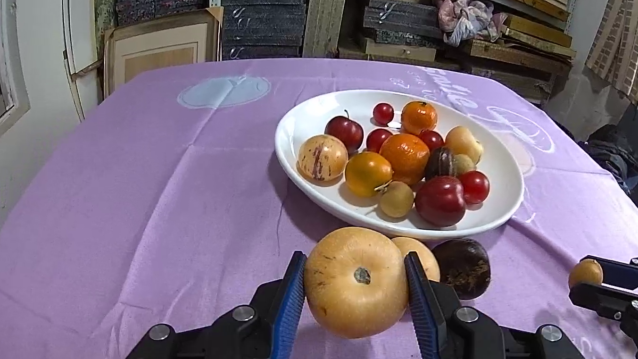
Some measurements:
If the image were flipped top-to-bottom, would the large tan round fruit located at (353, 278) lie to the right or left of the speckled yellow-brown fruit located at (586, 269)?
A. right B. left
B

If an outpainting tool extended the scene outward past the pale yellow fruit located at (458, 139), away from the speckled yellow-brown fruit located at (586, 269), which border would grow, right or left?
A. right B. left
B

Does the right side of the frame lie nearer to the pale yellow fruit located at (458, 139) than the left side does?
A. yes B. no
A

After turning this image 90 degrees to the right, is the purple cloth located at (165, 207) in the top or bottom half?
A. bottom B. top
B

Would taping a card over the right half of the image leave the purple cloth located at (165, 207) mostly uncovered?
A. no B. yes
B

